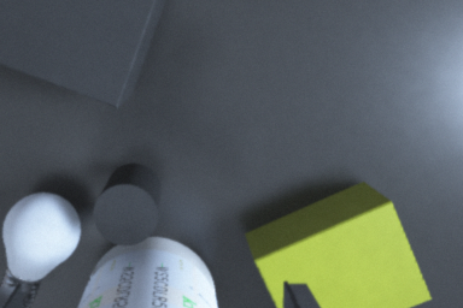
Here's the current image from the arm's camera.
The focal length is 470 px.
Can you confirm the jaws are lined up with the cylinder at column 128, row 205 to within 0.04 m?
yes

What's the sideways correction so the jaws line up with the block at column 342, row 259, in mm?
right by 76 mm

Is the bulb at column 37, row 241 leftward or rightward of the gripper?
left

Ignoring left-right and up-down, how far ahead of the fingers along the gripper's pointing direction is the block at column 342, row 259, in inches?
2 in

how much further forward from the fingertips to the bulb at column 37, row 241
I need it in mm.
44 mm

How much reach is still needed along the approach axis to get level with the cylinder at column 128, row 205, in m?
0.04 m

